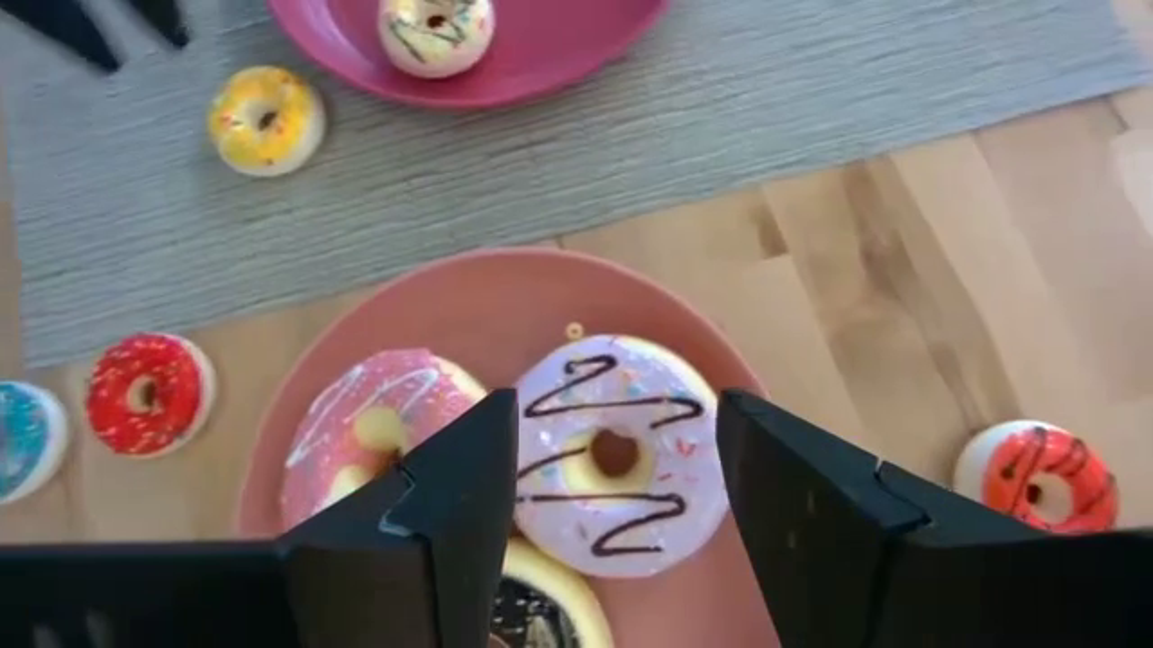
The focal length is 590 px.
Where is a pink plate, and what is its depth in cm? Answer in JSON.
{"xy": [487, 305], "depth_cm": 22.9}
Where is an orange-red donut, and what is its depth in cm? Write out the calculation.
Pixel: (150, 398)
Edges: (87, 395), (213, 395)
Apparent size = 213 − 87 = 126 px
Real size ≈ 4.8 cm
Distance = focal length × real size ÷ apparent size = 590 × 4.8 ÷ 126 = 22.5 cm
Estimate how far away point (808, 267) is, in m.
0.237
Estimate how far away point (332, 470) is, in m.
0.201
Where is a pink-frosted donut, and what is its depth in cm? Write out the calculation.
Pixel: (402, 395)
Edges: (284, 480), (447, 362)
Apparent size = √((447 − 284)² + (480 − 362)²) = 201 px
Real size ≈ 7.1 cm
Distance = focal length × real size ÷ apparent size = 590 × 7.1 ÷ 201 = 20.8 cm
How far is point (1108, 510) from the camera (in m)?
0.196
